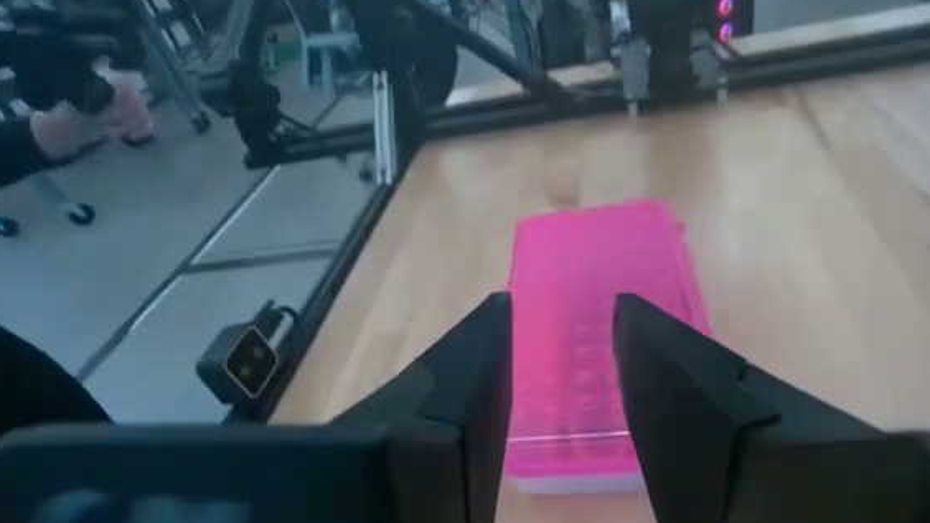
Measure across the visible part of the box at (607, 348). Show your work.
Physical span: about 20.0 cm
Edge pixels: (605, 492), (611, 205)
Apparent span = sqrt((611 - 605)^2 + (492 - 205)^2) = 287 px
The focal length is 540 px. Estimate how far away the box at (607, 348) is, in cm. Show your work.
Depth = focal length * physical span / apparent span = 540 * 20.0 / 287 = 37.6 cm
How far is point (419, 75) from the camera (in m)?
0.735
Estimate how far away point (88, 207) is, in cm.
257.4
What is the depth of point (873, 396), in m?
0.311
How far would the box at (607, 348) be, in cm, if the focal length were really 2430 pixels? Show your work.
Depth = focal length * physical span / apparent span = 2430 * 20.0 / 287 = 169.3 cm
